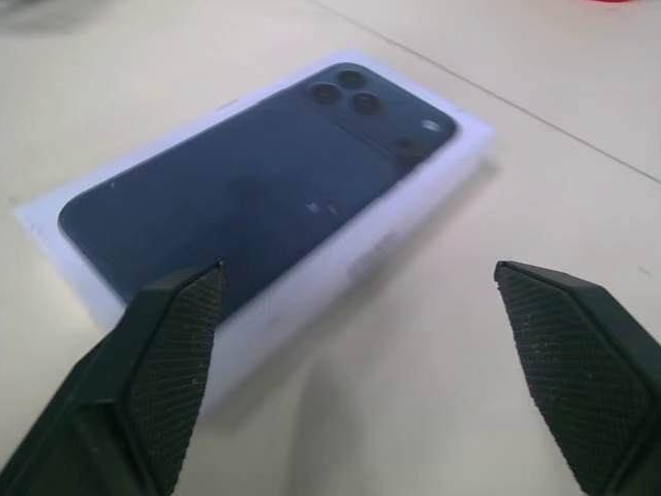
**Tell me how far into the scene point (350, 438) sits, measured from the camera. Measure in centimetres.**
13.0cm.

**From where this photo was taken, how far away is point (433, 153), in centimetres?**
18.1cm.

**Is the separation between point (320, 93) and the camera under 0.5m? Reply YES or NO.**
YES.

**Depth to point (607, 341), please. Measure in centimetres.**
6.5cm.

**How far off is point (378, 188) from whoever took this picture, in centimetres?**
16.4cm.

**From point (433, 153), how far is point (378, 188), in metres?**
0.037m.

